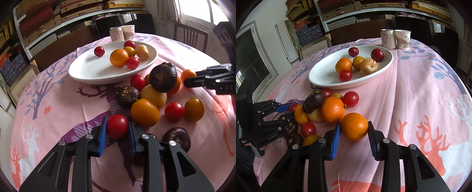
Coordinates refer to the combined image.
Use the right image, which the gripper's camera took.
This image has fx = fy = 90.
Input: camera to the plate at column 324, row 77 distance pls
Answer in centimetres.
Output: Approximately 26.5 centimetres.
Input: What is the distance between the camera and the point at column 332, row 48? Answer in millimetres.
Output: Roughly 524 millimetres from the viewpoint.
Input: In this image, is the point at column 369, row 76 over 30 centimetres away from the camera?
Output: no
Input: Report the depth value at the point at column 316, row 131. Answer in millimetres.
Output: Maybe 153 millimetres.
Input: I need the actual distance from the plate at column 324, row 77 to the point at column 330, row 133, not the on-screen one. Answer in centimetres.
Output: 21.8 centimetres or so.
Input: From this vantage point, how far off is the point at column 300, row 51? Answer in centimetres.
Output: Around 118.9 centimetres.
